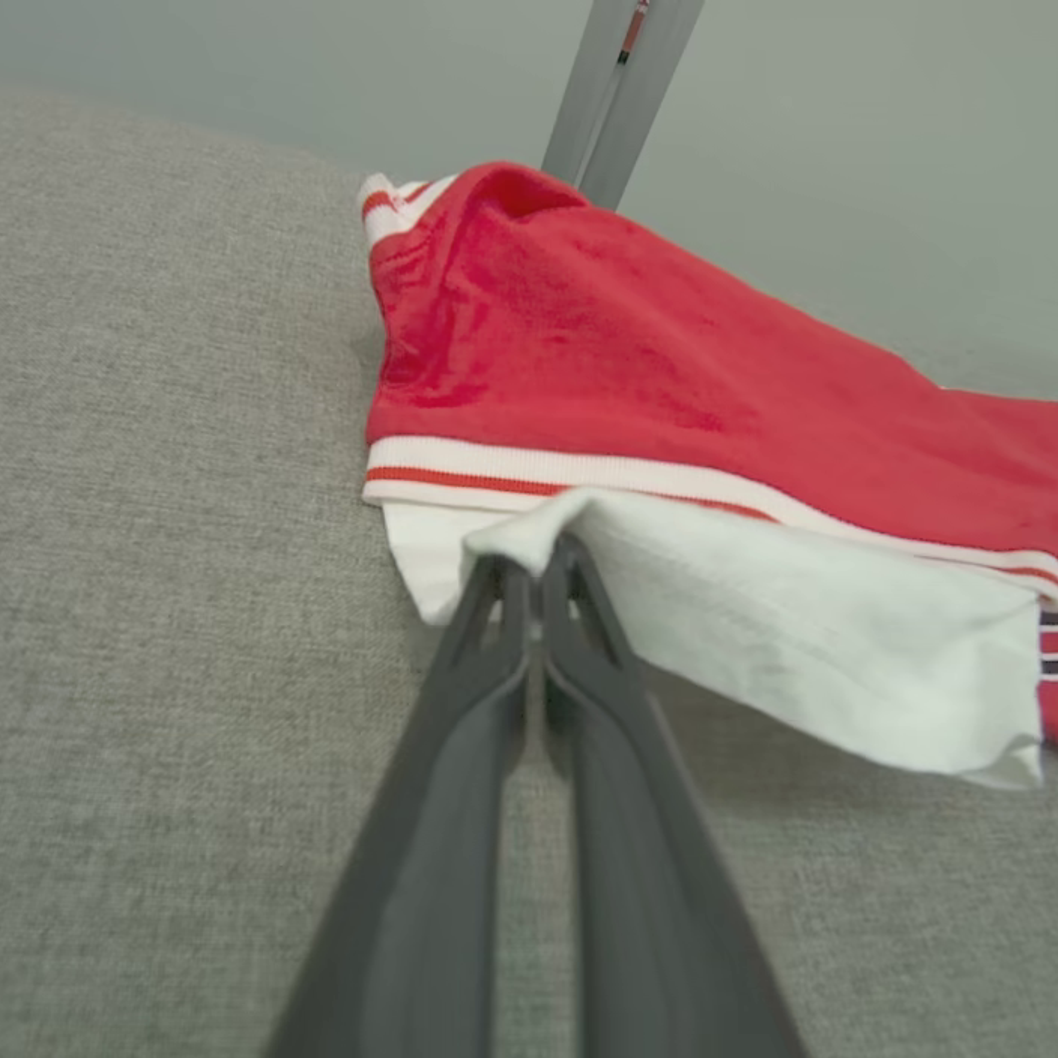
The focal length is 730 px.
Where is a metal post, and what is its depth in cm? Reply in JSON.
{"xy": [618, 89], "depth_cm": 57.8}
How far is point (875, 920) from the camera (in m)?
0.140
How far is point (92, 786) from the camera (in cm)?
11.6
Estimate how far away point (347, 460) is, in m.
0.179
